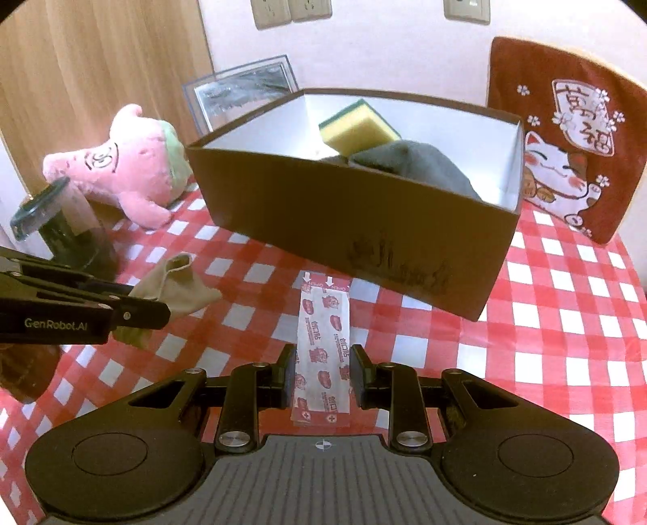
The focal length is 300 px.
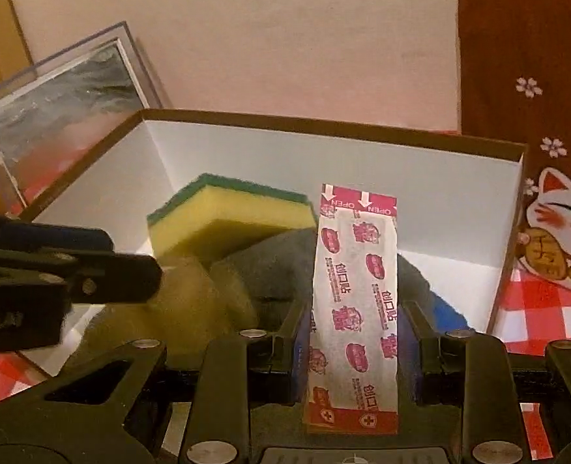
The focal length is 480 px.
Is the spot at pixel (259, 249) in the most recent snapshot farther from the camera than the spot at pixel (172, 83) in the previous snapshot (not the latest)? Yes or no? No.
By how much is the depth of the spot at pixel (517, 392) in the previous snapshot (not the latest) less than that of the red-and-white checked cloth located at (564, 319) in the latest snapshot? 110 mm.
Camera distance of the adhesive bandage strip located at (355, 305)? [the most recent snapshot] 141 mm.
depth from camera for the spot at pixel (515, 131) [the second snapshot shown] 277 mm.
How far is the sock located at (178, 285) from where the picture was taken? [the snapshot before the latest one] 202 mm.
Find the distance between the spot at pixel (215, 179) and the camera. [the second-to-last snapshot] 307 mm.
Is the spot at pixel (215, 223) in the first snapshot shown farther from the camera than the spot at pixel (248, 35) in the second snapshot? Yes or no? No.
